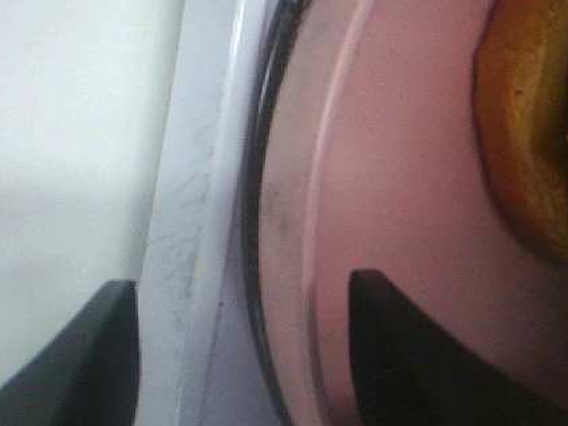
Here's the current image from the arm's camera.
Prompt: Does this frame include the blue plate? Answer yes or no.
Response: No

